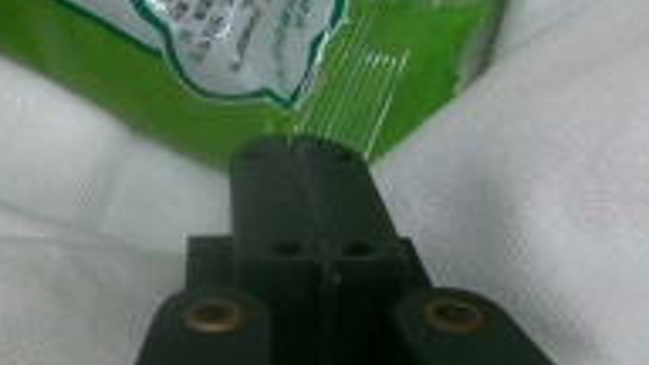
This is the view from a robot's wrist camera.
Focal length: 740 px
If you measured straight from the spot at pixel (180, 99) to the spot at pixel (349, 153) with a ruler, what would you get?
34 mm
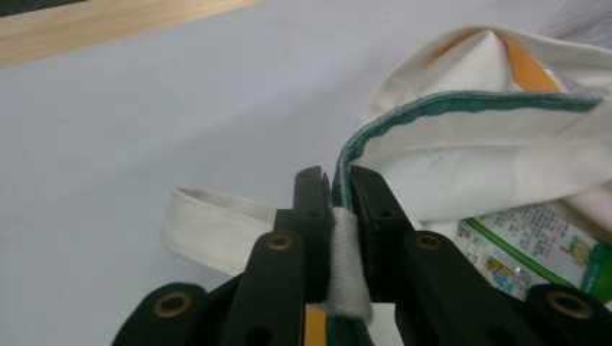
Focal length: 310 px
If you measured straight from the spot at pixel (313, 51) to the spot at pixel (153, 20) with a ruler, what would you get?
138 mm
